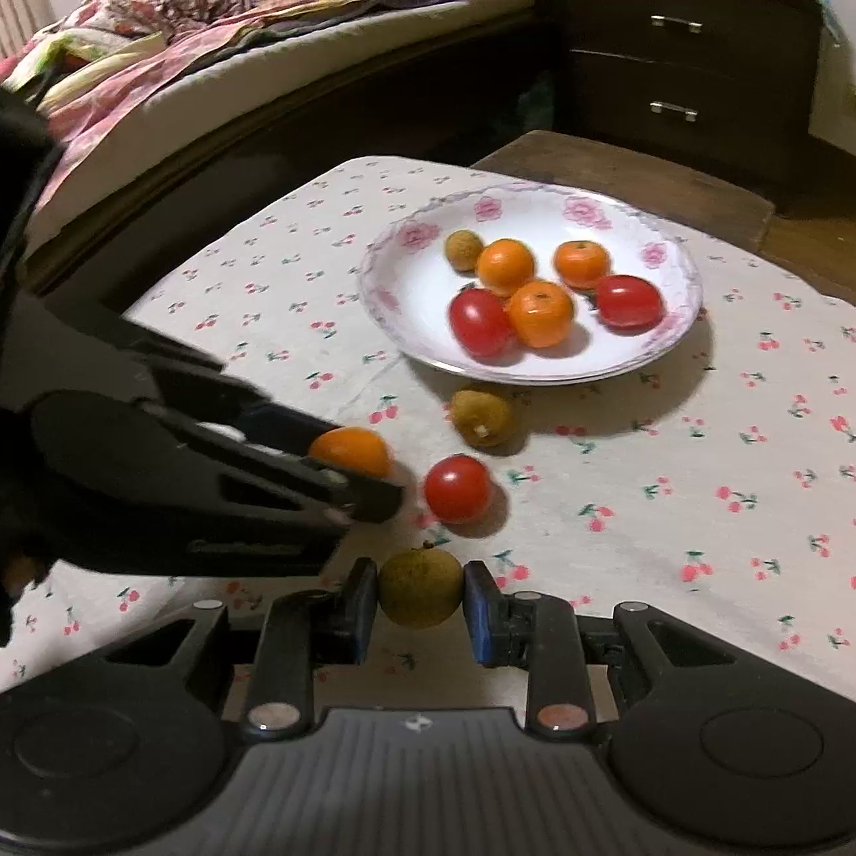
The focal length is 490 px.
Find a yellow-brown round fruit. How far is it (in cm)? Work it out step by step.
Position in the image: (421, 583)
Edges: (420, 548), (420, 628)
Span in pixels = 628 − 548 = 80 px
True span ≈ 2.4 cm
Distance from the camera = focal length × true span / span in pixels = 490 × 2.4 / 80 = 14.7 cm
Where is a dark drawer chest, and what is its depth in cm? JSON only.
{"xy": [707, 84], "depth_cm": 60.7}
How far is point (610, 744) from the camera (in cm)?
5.0
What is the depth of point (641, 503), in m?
0.196
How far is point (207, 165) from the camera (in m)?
0.384
